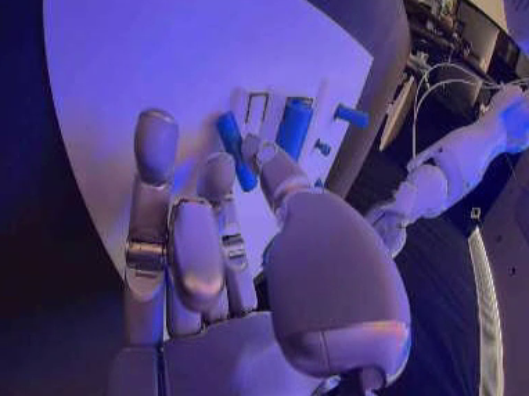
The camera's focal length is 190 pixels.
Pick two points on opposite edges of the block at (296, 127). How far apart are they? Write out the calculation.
Physical size: about 2.4 cm
Edges: (281, 123), (308, 130)
Size in pixels = sqrt((308 - 281)^2 + (130 - 123)^2) = 28 px
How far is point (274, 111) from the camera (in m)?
0.145
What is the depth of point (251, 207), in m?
0.220
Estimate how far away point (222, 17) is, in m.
0.087
